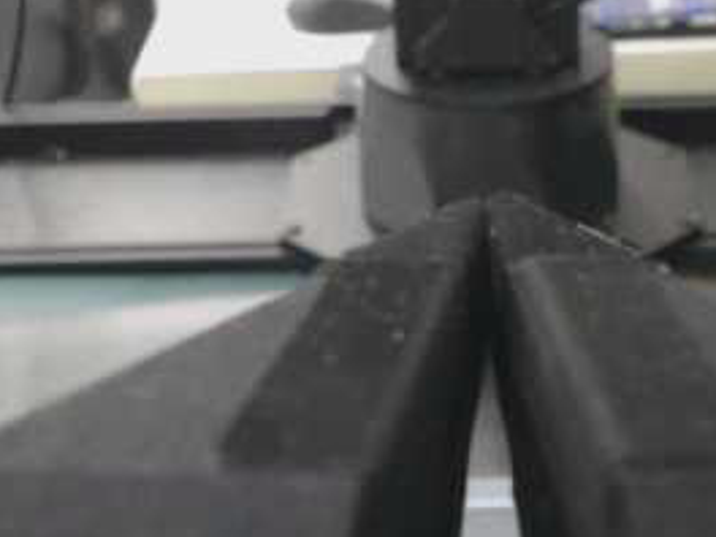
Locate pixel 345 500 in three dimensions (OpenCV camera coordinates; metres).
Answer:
(-0.001, 0.011, 0.083)

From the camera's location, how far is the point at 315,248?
0.790 m

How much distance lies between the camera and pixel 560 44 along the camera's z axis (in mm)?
720

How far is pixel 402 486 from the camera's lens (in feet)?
0.330

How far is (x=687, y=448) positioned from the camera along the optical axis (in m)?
0.089

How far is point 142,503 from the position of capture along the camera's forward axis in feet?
0.273

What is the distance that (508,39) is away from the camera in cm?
71.2

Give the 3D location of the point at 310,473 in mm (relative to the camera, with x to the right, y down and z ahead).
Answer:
(-2, 10, 87)

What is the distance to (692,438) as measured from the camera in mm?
90

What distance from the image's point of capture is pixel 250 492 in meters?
0.084

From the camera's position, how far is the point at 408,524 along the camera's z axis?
0.105 m
